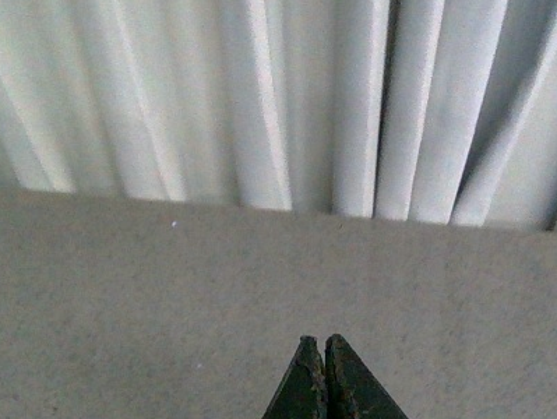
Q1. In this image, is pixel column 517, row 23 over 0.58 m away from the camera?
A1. Nope

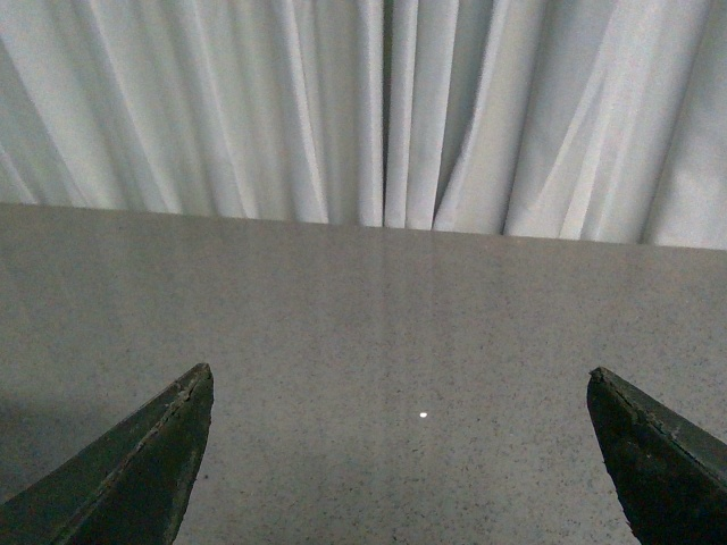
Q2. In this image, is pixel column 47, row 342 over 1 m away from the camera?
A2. Nope

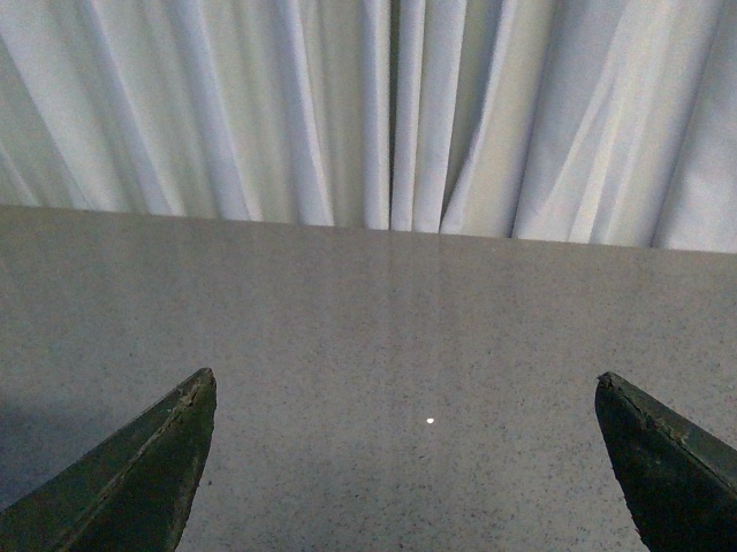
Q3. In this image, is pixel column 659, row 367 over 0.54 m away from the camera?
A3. Nope

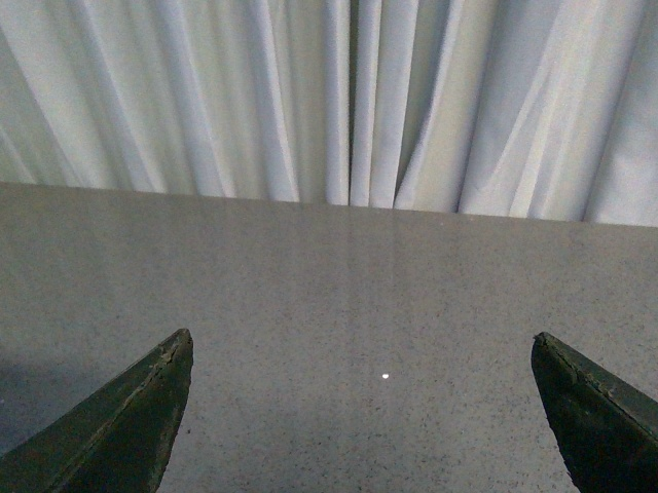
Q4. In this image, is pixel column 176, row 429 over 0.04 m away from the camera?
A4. Yep

